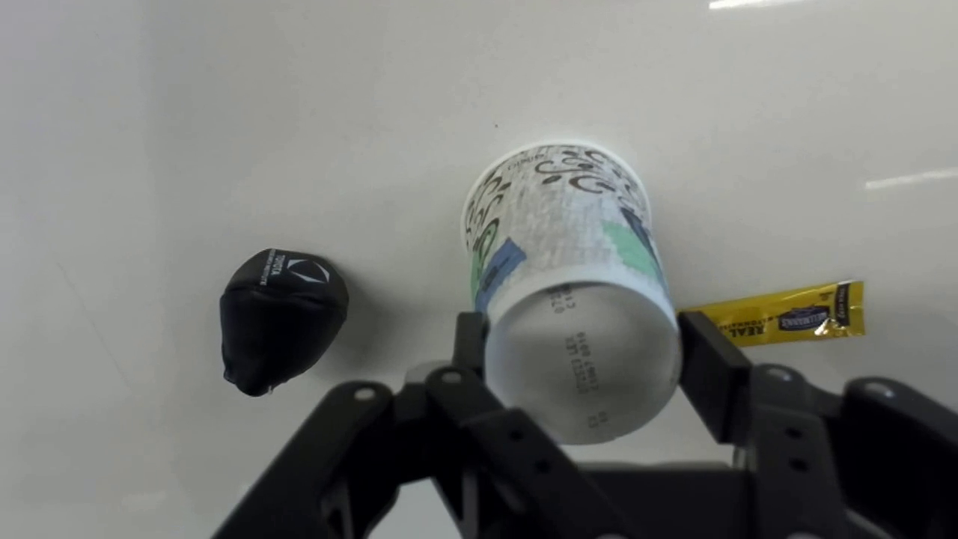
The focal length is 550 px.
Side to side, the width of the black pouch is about 0.051 meters.
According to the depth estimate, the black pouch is 0.231 meters from the camera.
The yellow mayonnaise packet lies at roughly 0.271 meters from the camera.
